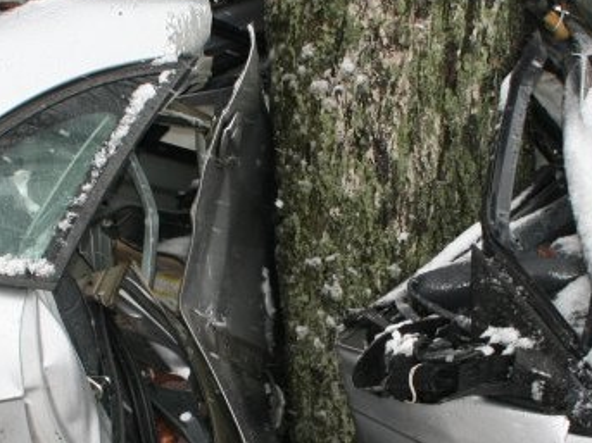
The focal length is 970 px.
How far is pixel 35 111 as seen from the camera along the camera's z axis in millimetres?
1819

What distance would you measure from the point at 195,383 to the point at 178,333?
0.14 metres

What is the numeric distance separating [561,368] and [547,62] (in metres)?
0.97

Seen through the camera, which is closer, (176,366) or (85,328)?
(85,328)

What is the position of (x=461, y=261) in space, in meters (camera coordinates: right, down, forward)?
(0.35, 0.08, 2.08)

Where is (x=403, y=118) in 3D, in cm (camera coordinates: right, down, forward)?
(25, -24, 224)

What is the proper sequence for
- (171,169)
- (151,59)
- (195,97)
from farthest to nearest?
1. (171,169)
2. (195,97)
3. (151,59)

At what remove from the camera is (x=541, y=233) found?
2.10 metres

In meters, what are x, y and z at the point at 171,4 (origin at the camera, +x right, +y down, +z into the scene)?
(-0.27, -0.47, 2.06)

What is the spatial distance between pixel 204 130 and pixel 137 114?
446 millimetres

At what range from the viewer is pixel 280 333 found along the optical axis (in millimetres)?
2454

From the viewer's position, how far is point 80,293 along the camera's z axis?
1924 mm

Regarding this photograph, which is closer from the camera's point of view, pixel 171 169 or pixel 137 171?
pixel 137 171

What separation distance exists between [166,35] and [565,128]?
2.98 feet

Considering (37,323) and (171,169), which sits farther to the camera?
(171,169)

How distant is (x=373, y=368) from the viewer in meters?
1.87

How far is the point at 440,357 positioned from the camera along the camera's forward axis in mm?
1772

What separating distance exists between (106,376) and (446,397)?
646 millimetres

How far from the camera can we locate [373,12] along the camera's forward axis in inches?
85.8

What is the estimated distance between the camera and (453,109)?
2277 mm

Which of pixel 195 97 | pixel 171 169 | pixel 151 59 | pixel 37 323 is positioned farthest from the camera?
pixel 171 169

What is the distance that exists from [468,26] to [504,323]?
78 cm

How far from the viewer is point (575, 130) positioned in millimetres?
2144
